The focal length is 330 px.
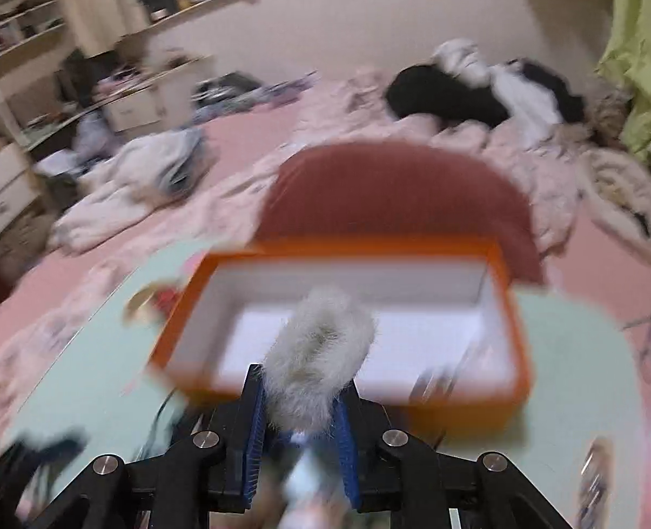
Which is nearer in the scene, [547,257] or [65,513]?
[65,513]

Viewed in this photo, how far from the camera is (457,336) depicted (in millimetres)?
250

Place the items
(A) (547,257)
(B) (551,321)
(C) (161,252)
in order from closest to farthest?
(B) (551,321)
(C) (161,252)
(A) (547,257)

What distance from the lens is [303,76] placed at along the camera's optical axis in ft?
4.316

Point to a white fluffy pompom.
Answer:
[315, 356]

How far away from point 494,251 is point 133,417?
0.325 m

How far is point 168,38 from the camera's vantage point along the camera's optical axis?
1.330 metres

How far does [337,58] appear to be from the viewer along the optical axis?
120.6 centimetres

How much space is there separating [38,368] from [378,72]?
128.2 centimetres

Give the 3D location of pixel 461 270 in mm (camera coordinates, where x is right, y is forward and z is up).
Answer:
(110, 253, -3)

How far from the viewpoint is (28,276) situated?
71.7 cm

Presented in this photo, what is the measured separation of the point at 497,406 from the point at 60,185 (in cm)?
190.2

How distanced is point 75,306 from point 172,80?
4.015 feet

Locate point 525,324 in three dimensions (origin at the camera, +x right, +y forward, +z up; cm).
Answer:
(17.6, 25.0, -4.8)

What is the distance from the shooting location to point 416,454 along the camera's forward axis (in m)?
0.068

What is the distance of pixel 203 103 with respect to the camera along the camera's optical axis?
1.359 metres

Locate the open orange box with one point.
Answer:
(404, 394)

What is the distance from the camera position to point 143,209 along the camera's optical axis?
2.802ft
